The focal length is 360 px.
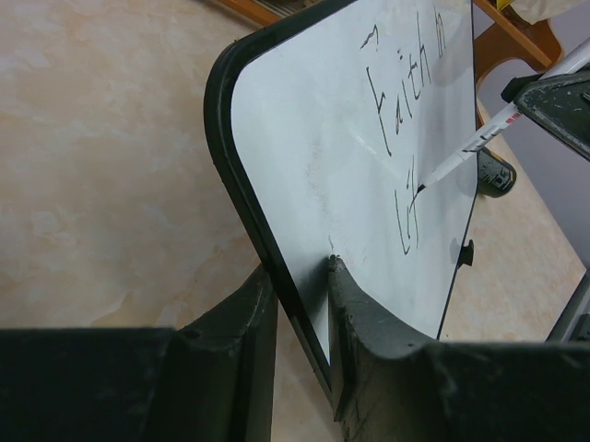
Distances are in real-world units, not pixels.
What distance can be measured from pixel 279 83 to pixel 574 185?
2.747ft

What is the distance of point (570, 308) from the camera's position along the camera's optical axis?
1.902ft

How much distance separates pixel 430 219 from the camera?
0.274 metres

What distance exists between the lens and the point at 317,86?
0.422 feet

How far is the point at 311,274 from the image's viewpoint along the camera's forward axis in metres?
0.129

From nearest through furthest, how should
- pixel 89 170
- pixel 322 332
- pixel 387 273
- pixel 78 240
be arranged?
pixel 322 332, pixel 387 273, pixel 78 240, pixel 89 170

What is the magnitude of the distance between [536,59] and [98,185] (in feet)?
1.907

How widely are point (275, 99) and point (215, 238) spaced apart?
18.5cm

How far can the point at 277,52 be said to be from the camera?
10.8 cm

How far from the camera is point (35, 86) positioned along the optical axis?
0.249 metres

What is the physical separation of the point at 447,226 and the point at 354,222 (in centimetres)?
20.0

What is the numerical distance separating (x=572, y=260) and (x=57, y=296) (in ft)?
2.631

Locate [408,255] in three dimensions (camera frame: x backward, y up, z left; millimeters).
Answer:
(-237, -22, -72)

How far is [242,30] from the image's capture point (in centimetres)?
40.6

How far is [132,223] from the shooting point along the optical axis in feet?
0.809

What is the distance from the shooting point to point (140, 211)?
25.3 centimetres

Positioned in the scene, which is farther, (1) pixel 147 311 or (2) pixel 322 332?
(1) pixel 147 311

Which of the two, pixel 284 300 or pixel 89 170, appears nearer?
pixel 284 300

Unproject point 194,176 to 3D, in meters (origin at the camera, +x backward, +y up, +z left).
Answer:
(-0.289, 0.036, 0.085)

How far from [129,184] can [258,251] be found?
0.610 feet

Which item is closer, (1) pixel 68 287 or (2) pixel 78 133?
(1) pixel 68 287

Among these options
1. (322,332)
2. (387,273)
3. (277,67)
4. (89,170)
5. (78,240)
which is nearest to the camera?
(277,67)

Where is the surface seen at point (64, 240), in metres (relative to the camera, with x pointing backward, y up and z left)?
(-0.220, -0.012, 0.145)
